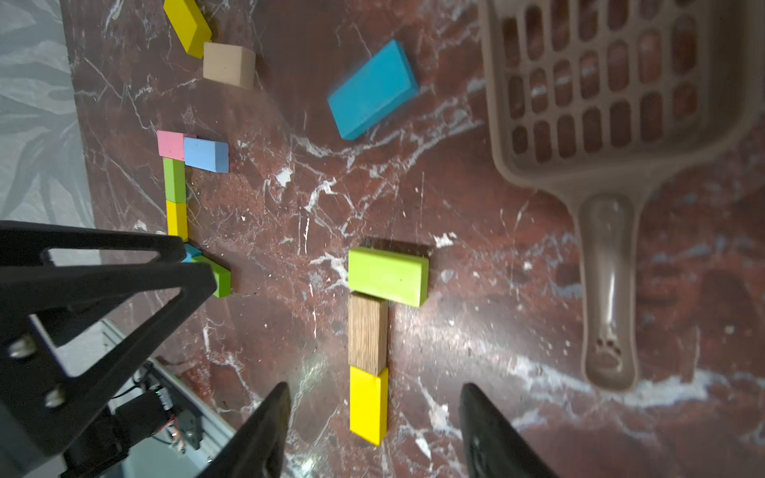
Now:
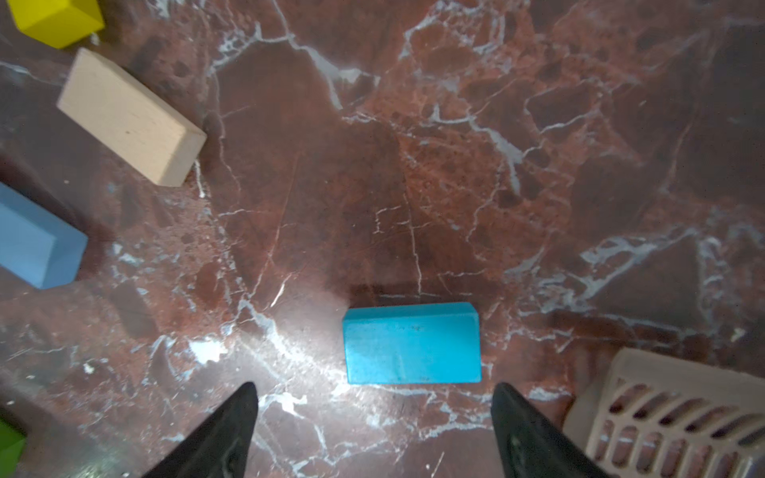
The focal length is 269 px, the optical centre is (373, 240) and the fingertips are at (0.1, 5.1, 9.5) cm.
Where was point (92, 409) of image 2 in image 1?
[249, 241]
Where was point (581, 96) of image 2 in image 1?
out of view
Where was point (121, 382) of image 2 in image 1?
[256, 219]
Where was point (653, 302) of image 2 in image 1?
out of view
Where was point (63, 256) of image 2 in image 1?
[221, 160]
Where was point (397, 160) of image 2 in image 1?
out of view
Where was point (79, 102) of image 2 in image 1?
[208, 68]
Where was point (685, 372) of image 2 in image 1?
out of view
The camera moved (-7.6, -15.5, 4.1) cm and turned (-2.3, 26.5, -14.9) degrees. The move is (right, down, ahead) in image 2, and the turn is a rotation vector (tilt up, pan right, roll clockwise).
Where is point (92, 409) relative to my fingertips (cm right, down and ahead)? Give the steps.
Match in image 1: (249, 241)
Lens distortion: small
Without the rotation = (249, 241) rotated by (2.3, -26.5, 14.9) degrees = (47, 161)
Shift in y = 161 - 409 = -248 px
Pixels from centre = 161 - 240 = -79 px
Depth = (focal length · move down - pixels from centre · move ahead) / shift = (269 · (-15.5) - (-79) · 4.1) / (-248) = (-4169.5 - (-323.9)) / (-248) = -3845.6 / (-248) = 15.5 cm
Right of the camera ≈ -16.3 cm
Down from the camera ≈ 9.2 cm
Offset = (right, down, depth) - fingertips = (-16.3, 9.2, 15.5) - (0.1, 5.1, 9.5) = (-16.4, 4.1, 6.0) cm
Between the fingers? no
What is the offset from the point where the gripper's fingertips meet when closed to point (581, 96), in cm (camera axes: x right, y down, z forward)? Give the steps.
Match in image 1: out of view, so can't triangulate
Depth ≈ 11.3 cm
Right of the camera ≈ 8.7 cm
Down from the camera ≈ -5.6 cm
Offset = (right, down, depth) - fingertips = (8.7, -5.6, 11.3) - (0.1, 5.1, 9.5) = (8.6, -10.7, 1.8) cm
Between the fingers? no
